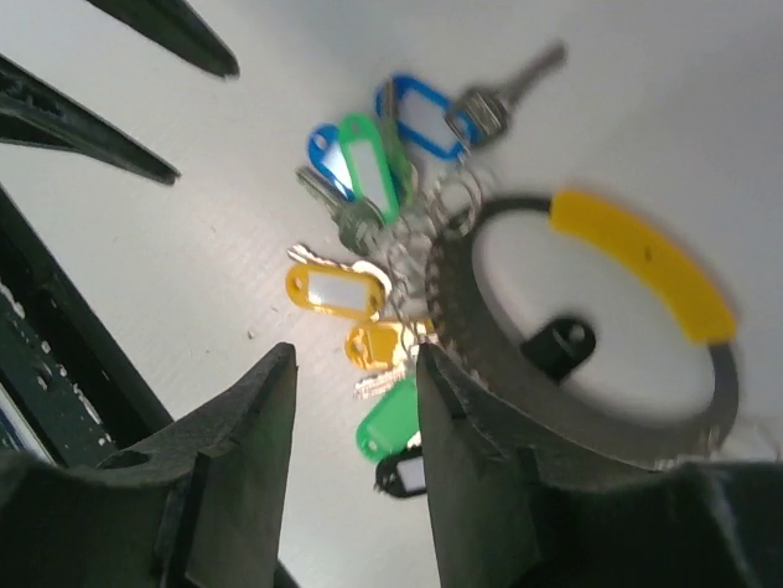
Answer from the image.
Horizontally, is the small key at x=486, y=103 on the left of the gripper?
no
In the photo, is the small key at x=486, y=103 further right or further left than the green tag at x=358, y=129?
right
